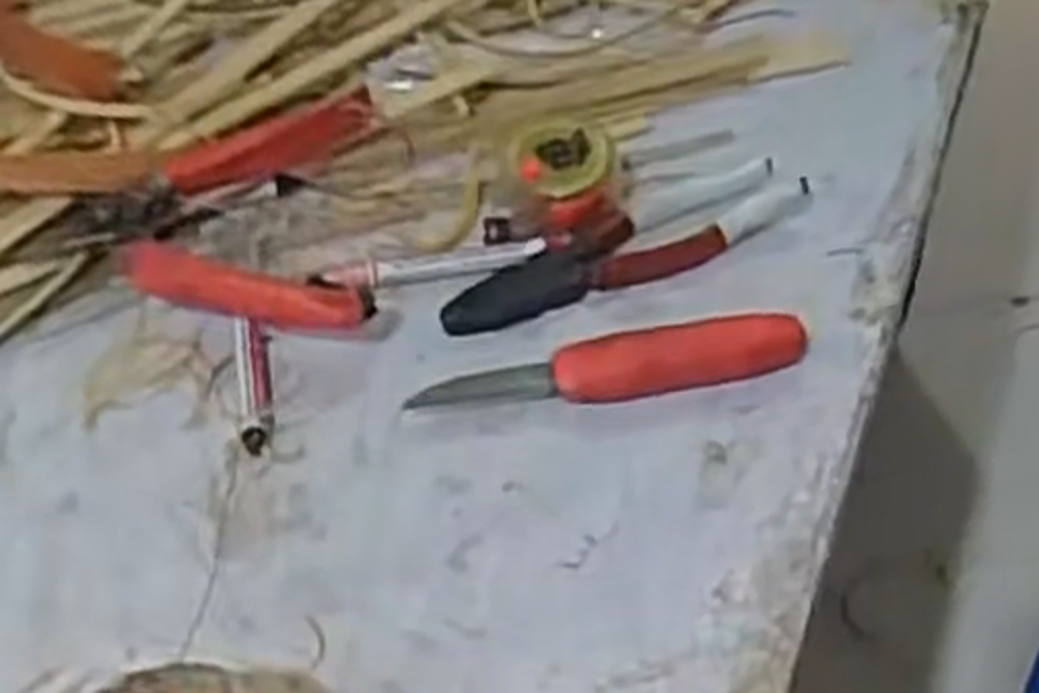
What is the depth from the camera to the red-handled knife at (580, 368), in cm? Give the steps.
Edge pixels: (405, 404), (807, 337)
True size across the view ≈ 17.3 cm
Size in pixels = √((807 − 405)² + (404 − 337)²) = 408 px
Focal length ≈ 1370 px
Depth = focal length × true size / size in pixels = 1370 × 17.3 / 408 = 58.1 cm
